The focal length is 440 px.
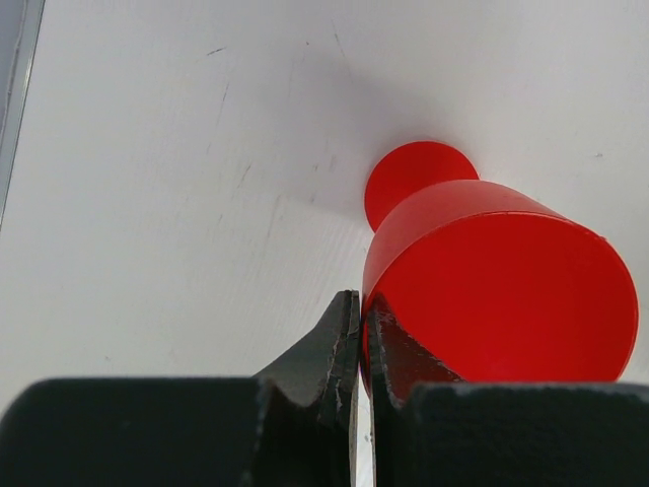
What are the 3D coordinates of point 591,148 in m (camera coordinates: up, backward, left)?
(0.063, -0.274, -0.177)

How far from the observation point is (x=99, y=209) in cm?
32.4

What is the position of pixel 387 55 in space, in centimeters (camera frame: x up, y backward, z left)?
(12.0, -27.9, -4.1)

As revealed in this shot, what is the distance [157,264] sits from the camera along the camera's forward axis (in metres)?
0.33

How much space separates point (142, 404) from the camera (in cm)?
3.4

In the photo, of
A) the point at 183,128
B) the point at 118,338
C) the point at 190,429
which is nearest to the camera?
the point at 190,429

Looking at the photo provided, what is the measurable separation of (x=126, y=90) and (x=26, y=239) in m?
0.13

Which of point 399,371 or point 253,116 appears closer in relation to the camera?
point 399,371

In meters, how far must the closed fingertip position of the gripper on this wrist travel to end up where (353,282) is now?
0.17

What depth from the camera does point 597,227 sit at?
0.28 metres

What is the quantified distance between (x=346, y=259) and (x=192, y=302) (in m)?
0.12

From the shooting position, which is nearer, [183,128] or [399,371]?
[399,371]

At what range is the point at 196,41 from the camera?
0.29 meters

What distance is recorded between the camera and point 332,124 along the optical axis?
0.29 m

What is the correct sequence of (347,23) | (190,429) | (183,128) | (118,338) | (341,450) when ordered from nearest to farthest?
1. (190,429)
2. (341,450)
3. (347,23)
4. (183,128)
5. (118,338)

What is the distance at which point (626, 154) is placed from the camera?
0.27 meters

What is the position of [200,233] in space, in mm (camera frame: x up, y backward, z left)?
(7, -319, 86)

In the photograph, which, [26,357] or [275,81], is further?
[26,357]

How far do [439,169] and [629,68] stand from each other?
137 millimetres

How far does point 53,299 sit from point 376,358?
0.33 m

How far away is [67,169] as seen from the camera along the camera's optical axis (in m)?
0.32

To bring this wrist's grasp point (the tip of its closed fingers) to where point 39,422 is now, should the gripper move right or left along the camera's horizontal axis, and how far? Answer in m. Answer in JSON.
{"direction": "left", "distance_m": 0.035}

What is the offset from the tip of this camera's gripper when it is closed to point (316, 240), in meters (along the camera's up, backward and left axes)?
(0.022, -0.161, 0.019)

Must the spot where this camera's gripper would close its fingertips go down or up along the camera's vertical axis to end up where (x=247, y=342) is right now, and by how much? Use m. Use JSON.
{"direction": "down", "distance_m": 0.053}

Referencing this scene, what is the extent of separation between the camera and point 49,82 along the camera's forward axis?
31.1 cm

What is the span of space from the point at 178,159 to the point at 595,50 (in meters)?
0.28

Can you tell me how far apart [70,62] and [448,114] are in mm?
251
